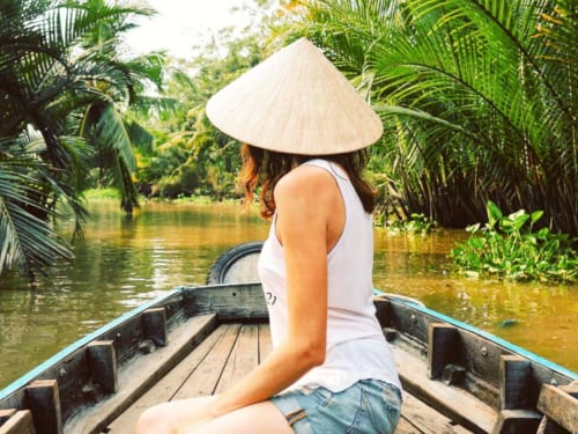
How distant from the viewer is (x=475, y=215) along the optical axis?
52.3 ft

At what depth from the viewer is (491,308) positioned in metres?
7.10

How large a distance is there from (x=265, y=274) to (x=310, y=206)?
22 cm

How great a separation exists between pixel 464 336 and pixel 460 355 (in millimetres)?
99

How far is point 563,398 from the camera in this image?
2.24 meters

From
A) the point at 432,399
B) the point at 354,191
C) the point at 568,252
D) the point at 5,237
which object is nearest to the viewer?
the point at 354,191

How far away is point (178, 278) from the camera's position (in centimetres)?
915

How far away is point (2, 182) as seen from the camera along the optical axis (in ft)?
25.2

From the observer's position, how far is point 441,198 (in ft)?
54.2

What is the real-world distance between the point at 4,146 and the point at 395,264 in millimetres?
5753

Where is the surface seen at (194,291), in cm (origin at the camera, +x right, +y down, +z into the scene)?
(-61, 48, 453)

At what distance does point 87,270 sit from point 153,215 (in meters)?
16.2

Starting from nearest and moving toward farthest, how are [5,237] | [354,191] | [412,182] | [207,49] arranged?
1. [354,191]
2. [5,237]
3. [412,182]
4. [207,49]

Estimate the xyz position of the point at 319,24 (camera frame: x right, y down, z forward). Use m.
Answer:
(0.46, -2.94, 10.83)

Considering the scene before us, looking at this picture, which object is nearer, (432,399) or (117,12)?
(432,399)

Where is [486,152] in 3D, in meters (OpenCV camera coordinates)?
(2.91, -0.96, 10.62)

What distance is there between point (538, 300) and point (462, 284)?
49.7 inches

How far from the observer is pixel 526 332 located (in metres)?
6.05

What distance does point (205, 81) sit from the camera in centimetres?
4468

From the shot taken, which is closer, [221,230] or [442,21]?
[442,21]

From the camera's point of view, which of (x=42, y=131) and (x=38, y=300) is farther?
(x=42, y=131)

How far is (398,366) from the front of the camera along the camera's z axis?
335cm

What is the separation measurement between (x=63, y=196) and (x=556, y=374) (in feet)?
23.7
